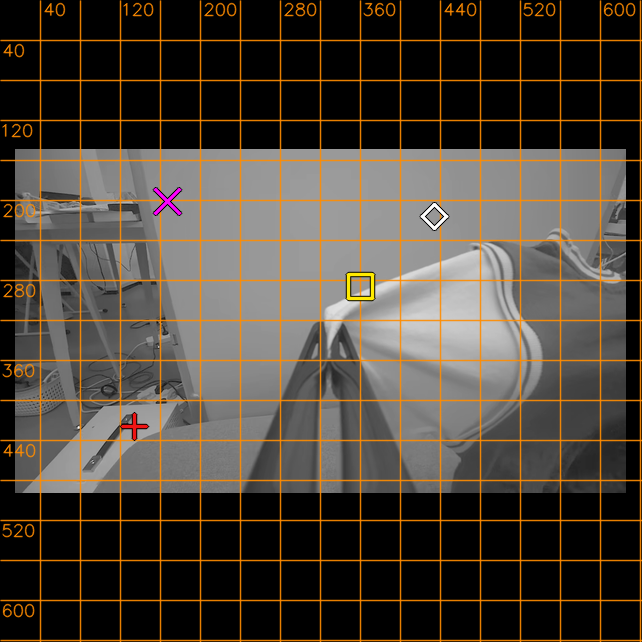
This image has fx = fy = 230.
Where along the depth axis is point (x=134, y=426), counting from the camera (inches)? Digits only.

28.1

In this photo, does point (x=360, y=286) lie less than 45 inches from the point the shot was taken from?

Yes

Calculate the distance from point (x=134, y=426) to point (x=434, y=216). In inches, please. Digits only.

41.7

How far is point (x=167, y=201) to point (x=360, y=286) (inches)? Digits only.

19.5

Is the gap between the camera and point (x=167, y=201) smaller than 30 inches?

Yes

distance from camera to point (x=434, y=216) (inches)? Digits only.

21.7

